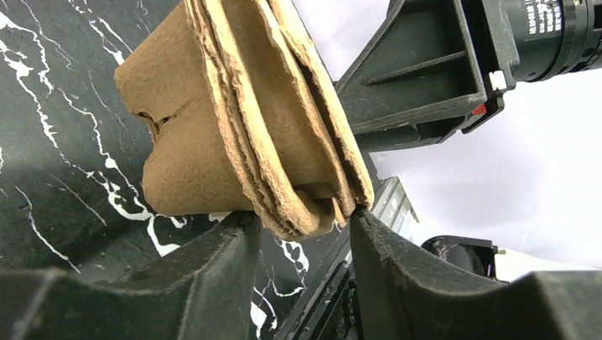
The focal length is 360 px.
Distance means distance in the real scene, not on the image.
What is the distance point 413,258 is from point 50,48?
24.4 cm

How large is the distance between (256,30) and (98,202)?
0.541ft

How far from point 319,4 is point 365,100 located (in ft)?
1.450

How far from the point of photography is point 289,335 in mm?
304

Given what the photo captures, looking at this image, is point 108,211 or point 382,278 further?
point 108,211

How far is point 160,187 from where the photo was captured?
0.131 meters

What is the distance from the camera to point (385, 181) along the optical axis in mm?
616

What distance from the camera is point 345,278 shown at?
1.305 feet

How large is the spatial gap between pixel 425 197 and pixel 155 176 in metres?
0.562

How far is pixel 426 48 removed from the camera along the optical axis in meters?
0.177

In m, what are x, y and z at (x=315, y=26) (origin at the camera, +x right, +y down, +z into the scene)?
(0.024, -0.226, 0.567)

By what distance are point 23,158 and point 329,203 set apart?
0.171 metres

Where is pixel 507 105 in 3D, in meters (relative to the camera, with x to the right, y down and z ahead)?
(0.299, -0.093, 0.512)

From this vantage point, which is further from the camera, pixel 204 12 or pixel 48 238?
pixel 48 238

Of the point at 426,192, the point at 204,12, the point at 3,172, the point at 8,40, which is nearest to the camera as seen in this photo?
the point at 204,12

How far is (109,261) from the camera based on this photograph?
0.684 feet

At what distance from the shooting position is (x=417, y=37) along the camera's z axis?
178 millimetres

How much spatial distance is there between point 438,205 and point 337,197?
0.556 meters

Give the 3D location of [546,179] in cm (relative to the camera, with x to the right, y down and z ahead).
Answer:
(36.9, 1.4, 53.1)

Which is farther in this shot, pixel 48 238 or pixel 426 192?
pixel 426 192

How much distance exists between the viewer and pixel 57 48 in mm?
224

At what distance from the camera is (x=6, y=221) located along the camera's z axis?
17.6cm

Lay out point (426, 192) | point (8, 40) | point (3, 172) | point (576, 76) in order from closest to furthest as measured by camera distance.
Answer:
point (3, 172) → point (8, 40) → point (576, 76) → point (426, 192)
